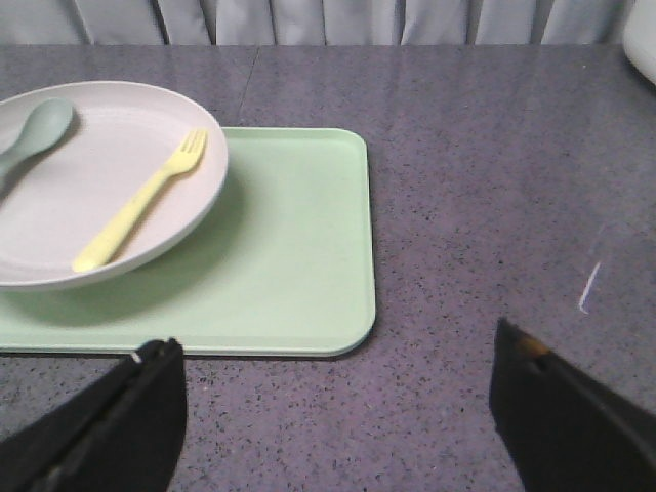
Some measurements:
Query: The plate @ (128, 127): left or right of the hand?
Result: left
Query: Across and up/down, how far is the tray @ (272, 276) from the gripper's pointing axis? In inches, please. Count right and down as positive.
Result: (-1.7, 3.5)
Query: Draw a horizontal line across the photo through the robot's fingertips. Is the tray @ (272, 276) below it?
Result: no
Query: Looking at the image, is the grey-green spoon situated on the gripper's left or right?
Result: left
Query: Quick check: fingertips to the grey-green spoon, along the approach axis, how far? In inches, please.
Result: 14.3
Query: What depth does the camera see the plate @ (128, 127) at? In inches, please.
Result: 18.6
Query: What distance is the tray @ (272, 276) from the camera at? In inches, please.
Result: 14.7
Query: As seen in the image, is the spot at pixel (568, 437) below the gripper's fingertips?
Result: yes
